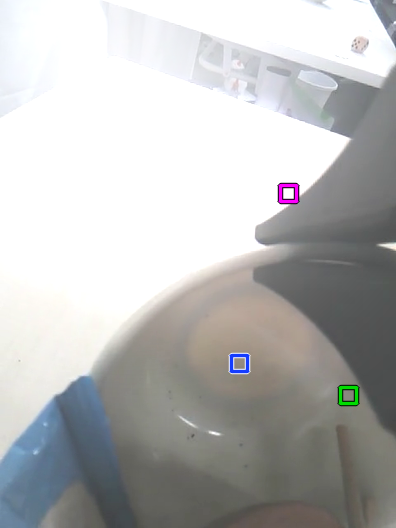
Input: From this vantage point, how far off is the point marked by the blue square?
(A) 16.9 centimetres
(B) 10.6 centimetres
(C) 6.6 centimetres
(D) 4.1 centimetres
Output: A
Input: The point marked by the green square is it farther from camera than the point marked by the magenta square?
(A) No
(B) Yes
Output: A
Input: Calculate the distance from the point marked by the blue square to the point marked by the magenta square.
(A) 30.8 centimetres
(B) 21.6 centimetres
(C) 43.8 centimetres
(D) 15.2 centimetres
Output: A
